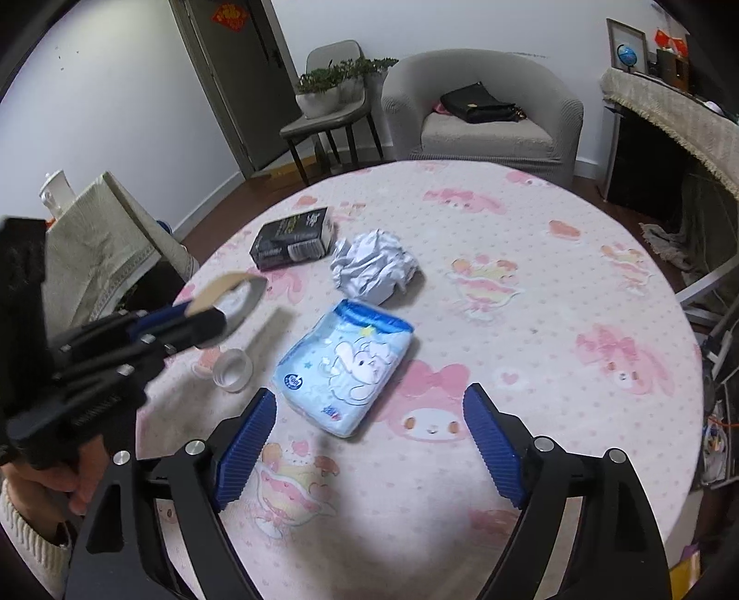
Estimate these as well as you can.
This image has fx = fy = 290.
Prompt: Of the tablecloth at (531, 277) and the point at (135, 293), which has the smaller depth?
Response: tablecloth at (531, 277)

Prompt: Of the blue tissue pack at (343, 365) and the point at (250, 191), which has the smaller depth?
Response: blue tissue pack at (343, 365)

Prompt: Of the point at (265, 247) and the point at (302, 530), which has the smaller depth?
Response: point at (302, 530)

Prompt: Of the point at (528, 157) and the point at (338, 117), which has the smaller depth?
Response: point at (528, 157)

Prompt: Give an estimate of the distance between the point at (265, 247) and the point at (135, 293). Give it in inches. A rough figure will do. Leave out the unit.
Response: 48

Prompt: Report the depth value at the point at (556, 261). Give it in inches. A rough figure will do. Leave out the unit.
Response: 7

